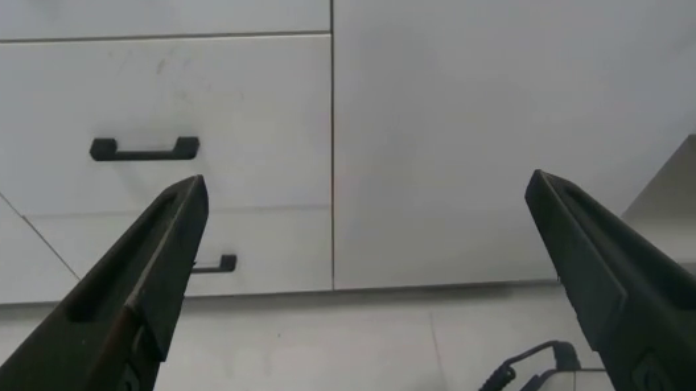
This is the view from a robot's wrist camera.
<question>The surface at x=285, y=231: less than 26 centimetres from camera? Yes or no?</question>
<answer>No.</answer>
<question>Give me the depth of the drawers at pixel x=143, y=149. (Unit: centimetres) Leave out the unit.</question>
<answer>43.1</answer>
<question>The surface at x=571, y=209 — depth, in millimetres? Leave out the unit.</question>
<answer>110</answer>
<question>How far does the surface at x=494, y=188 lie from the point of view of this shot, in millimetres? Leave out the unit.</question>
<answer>529</answer>
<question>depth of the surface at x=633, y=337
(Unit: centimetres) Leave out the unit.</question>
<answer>8.4</answer>
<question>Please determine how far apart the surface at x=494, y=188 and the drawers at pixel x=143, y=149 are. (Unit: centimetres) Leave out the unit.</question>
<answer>39.7</answer>
